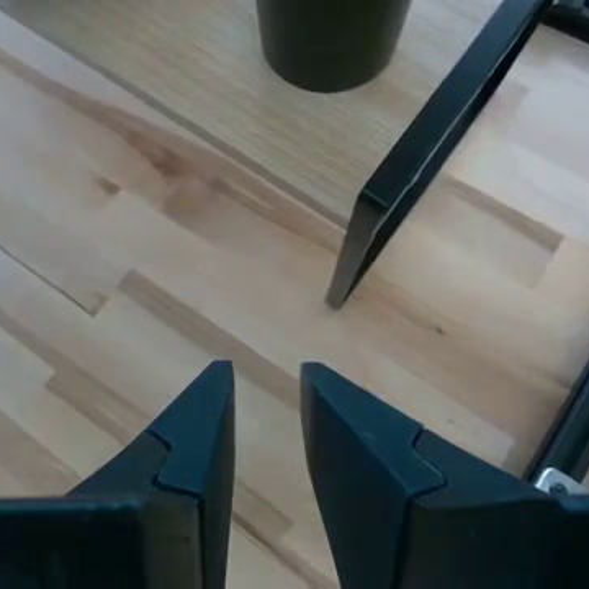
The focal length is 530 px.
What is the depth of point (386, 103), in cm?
22.8
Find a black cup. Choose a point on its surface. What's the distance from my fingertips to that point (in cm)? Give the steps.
Where the fingertips would meet: pixel (283, 386), depth ≈ 10.9 cm
Black cup: pixel (328, 38), depth ≈ 20.7 cm
Ahead = object depth − fingertip depth = 20.7 − 10.9 = 9.8 cm
Right of the fingertips ≈ 2.7 cm
Down from the fingertips ≈ -11.9 cm
Straight-line distance = √(ahead² + right² + down²) = √(9.8² + 2.7² + (-11.9)²) = 15.7 cm
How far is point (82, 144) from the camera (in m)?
0.407
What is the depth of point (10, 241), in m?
0.394
